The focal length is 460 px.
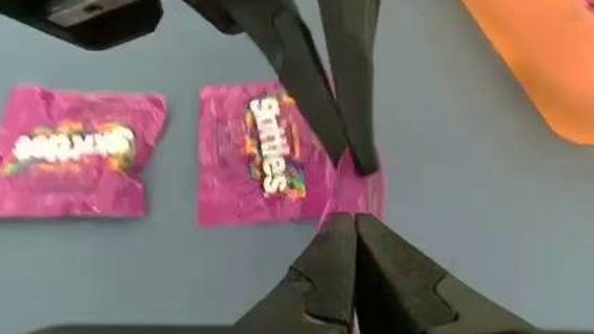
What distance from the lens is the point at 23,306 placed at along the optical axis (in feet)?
0.640

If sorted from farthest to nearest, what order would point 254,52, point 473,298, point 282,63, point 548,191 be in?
point 254,52, point 548,191, point 282,63, point 473,298

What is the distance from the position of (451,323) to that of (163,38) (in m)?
0.249

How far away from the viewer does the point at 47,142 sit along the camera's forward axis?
225mm

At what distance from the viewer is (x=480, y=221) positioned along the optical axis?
0.692 feet

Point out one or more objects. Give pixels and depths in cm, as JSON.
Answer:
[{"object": "orange bin", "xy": [593, 79], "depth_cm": 19.3}]

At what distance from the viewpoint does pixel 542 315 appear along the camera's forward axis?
19.0 centimetres

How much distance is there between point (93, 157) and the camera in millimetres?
219

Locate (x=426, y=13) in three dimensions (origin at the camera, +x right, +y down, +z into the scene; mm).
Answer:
(80, -96, 278)

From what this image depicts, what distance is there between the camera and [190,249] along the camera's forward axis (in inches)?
8.12

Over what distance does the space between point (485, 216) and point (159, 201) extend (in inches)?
6.02

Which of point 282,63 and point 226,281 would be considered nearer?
point 282,63

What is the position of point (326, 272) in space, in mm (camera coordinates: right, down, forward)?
(5, 17, 74)

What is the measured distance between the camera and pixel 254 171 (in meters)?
0.222

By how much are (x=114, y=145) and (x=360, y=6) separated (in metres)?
0.147

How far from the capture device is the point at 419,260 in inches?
3.14

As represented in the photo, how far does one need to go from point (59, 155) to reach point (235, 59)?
0.103 metres

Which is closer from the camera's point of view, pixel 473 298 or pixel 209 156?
pixel 473 298
